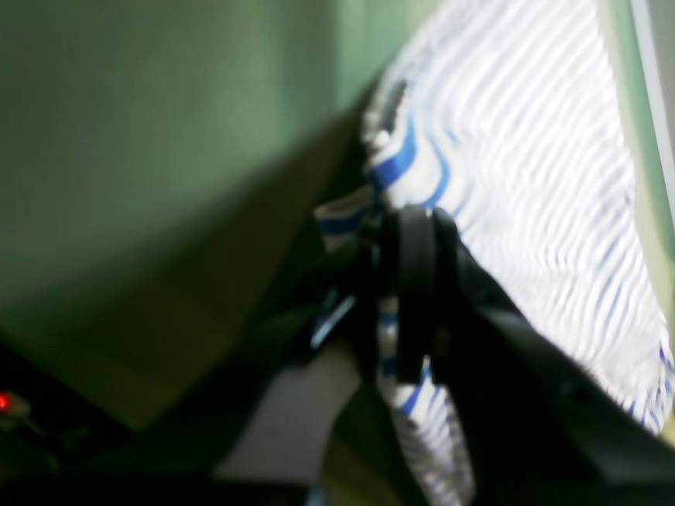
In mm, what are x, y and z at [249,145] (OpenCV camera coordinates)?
(-43, -54, 220)

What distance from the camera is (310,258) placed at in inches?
9.39

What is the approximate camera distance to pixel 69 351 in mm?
179

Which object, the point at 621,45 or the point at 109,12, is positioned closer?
the point at 109,12

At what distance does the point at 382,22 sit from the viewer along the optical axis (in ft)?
0.889

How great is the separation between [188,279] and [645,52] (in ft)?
2.278

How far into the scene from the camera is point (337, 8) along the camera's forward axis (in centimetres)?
25.1

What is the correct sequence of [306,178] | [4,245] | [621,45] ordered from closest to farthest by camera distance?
[4,245] → [306,178] → [621,45]

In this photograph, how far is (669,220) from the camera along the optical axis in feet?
2.004

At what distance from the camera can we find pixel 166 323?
0.650ft

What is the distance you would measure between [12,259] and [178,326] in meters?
0.063

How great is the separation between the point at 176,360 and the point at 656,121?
72.2cm

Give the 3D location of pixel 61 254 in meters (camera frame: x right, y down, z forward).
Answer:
(-0.105, 0.001, 0.178)

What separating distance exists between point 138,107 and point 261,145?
5.5cm

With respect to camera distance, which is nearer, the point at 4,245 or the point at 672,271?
the point at 4,245

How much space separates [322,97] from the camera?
245 mm

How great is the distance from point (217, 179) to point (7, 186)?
0.247 ft

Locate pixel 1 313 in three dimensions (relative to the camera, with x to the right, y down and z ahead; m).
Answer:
(-0.119, 0.022, 0.168)

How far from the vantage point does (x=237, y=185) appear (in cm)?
21.6

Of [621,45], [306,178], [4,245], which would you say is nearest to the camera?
[4,245]

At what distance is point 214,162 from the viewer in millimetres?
211

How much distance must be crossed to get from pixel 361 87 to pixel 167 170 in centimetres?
12.6

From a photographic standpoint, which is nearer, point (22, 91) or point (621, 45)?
point (22, 91)
